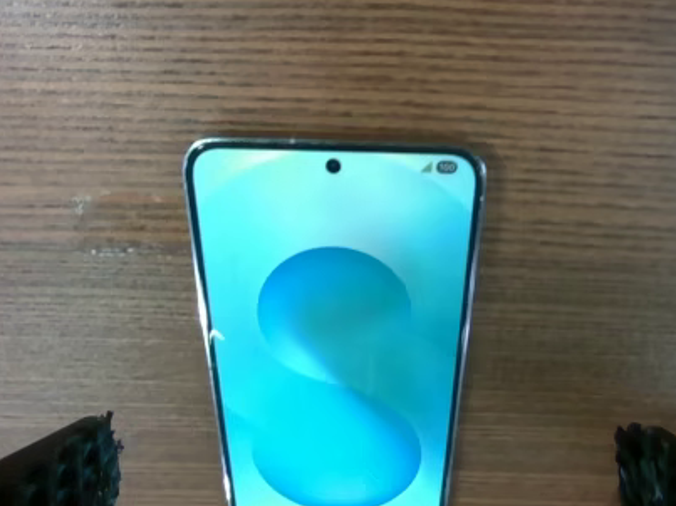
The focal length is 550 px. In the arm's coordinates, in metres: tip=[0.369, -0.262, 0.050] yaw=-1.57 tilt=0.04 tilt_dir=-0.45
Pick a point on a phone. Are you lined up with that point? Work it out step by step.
Phone: at (336, 223)
Going straight down, the gripper lands at: (373, 306)
Error right in the picture: about -0.009 m
Error up in the picture: about 0.023 m
Picture right, in the arm's axes = (cos(yaw), sin(yaw)) = (cos(-1.57), sin(-1.57)) = (0.001, -1.000)
Picture up, in the arm's axes = (-sin(yaw), cos(yaw)) = (1.000, 0.001)
Move = error right * picture right + error up * picture up = -0.009 * (0.001, -1.000) + 0.023 * (1.000, 0.001) = (0.023, 0.009) m
Target = tip + move = (0.369, -0.262) + (0.023, 0.009) = (0.392, -0.253) m
Length of the move = sqrt(0.023^2 + 0.009^2) = 0.025 m
Lined up (within 0.02 m)? 0.025 >= 0.02, so no
